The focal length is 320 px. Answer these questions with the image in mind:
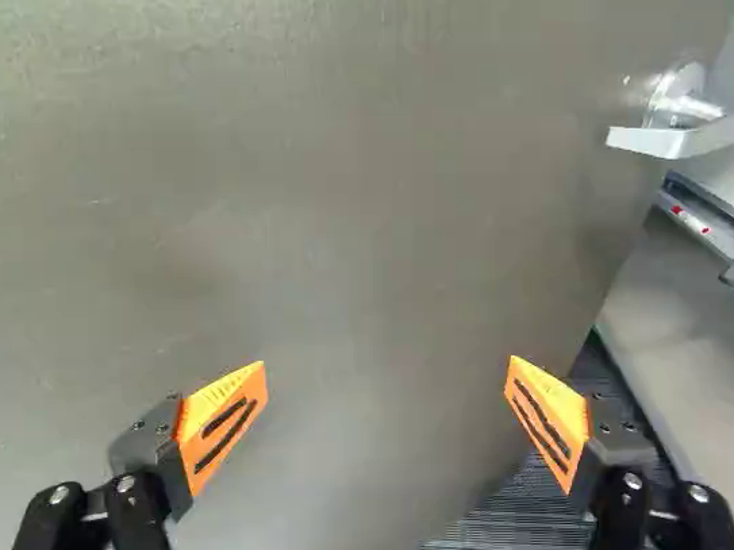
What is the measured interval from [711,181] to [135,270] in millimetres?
1145

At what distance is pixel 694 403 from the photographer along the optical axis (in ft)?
2.81

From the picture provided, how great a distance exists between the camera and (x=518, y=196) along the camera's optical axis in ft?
0.93

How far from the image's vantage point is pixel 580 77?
0.25m

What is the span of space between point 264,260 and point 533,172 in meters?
0.23

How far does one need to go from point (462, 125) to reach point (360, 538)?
68.2 centimetres

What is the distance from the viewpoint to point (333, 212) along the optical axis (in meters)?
0.21

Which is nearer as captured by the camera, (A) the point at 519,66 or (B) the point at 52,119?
(B) the point at 52,119

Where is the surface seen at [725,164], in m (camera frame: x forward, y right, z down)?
(0.708, 0.838, -0.261)

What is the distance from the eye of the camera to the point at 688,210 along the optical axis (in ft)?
2.50

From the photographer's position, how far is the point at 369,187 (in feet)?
0.71

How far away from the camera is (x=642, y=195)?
1.262 feet

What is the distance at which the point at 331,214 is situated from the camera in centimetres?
21.4

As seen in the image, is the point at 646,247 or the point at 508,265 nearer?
the point at 508,265

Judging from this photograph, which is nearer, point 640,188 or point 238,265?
point 238,265

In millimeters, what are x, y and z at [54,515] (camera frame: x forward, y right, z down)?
(93, -93, 71)

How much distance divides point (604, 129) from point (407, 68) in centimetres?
21.9

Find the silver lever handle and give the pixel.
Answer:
(683, 129)
